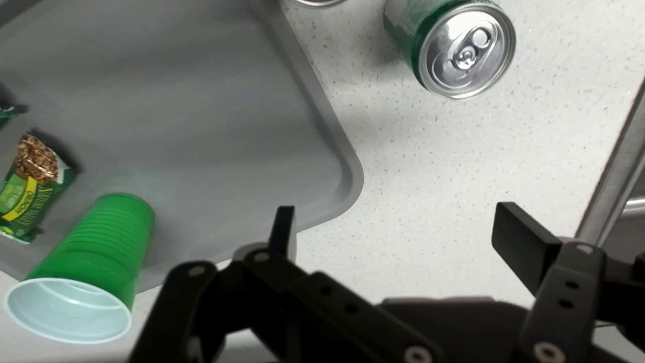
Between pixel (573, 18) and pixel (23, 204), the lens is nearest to pixel (573, 18).
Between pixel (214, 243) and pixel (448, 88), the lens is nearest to pixel (448, 88).
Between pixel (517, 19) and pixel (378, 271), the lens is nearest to pixel (517, 19).
